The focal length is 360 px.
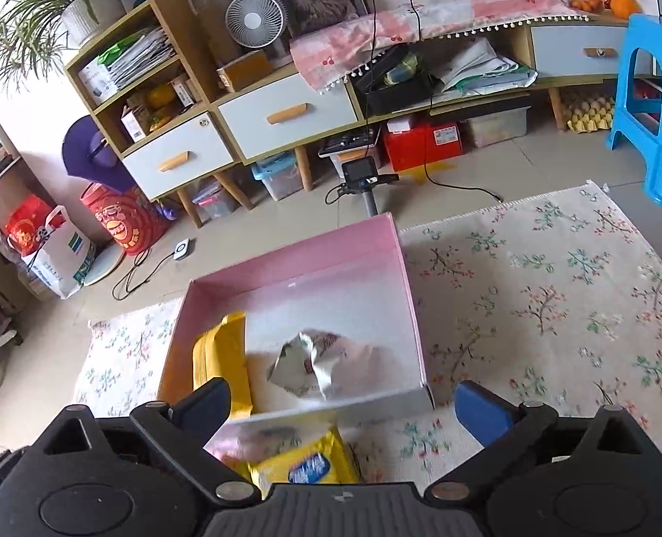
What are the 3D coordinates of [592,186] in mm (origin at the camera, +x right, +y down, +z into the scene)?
(307, -104, 348)

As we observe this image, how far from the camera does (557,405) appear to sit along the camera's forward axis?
22.0 cm

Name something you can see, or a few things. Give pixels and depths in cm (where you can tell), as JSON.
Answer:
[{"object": "pink box", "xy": [404, 294]}, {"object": "long yellow snack pack", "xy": [220, 362], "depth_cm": 31.5}, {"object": "white crumpled snack bag", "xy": [309, 362], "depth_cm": 28.2}, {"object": "small yellow packet", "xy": [309, 465], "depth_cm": 23.6}, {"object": "stand", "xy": [361, 178], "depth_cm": 92.3}, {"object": "floral cloth", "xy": [567, 302], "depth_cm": 27.4}]

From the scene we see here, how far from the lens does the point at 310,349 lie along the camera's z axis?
0.906 ft

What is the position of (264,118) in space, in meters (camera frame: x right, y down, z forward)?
(-0.193, -0.433, 0.986)

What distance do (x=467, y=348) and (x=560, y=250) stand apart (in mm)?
147

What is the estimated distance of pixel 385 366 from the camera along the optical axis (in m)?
0.300

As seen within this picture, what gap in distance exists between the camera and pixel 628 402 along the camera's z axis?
0.194 meters

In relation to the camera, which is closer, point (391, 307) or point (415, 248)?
point (391, 307)

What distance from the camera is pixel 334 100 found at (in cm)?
94.9

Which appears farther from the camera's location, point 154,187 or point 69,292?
point 69,292

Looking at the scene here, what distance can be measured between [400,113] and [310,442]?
0.933 metres

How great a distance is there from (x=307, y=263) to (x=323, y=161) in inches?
34.27

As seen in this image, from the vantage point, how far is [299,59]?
88.5cm

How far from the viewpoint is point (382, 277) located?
372 mm

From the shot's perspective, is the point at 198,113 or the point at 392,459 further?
the point at 198,113

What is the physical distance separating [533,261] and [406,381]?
0.173m

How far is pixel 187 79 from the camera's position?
101.9 centimetres
